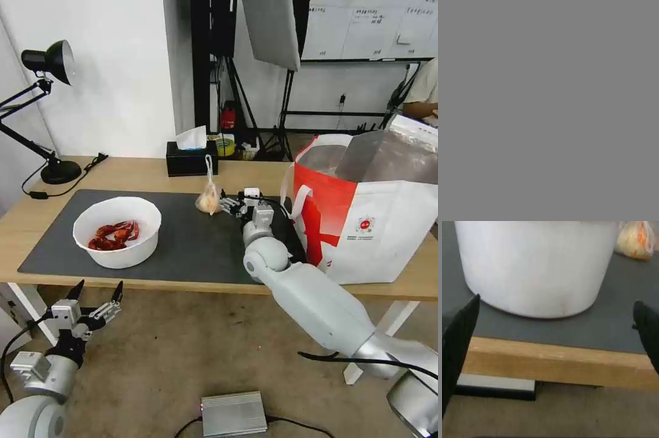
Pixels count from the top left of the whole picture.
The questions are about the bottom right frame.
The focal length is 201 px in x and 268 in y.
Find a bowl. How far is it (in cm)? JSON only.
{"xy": [532, 244], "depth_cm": 17.5}
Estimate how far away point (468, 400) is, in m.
1.08
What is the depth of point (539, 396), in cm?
115.7
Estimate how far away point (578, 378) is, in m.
0.19
